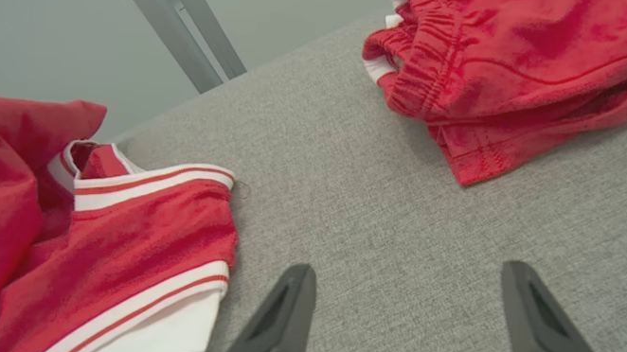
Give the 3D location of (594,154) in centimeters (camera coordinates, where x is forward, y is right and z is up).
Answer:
(17.5, 11.2, 0.9)

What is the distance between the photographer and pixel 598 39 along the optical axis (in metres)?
0.176

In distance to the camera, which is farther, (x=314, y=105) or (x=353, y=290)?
(x=314, y=105)

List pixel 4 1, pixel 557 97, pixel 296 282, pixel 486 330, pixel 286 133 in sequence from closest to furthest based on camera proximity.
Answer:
pixel 296 282 → pixel 486 330 → pixel 557 97 → pixel 286 133 → pixel 4 1

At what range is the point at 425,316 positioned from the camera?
154 mm

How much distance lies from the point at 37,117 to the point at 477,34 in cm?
23.1

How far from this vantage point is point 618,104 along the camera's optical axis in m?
0.170

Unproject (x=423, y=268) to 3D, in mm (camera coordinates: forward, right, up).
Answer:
(168, 41, -34)

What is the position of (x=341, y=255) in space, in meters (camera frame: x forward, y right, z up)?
(0.190, 0.011, -0.032)

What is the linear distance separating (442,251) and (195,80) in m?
0.624

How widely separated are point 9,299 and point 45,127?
0.340 ft

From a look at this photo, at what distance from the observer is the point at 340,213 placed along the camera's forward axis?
209mm

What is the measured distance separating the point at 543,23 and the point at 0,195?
24.7cm

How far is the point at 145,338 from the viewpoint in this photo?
7.50 inches

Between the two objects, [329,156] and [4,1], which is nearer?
[329,156]

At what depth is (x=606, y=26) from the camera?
0.582ft

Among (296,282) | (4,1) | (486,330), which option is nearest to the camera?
(296,282)

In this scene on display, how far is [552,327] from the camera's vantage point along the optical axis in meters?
0.078

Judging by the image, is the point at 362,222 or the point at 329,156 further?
the point at 329,156

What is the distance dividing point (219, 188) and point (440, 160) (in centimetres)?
10.5

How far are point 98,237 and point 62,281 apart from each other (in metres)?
0.025

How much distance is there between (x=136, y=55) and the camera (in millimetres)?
702

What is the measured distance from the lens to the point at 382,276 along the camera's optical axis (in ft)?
0.569
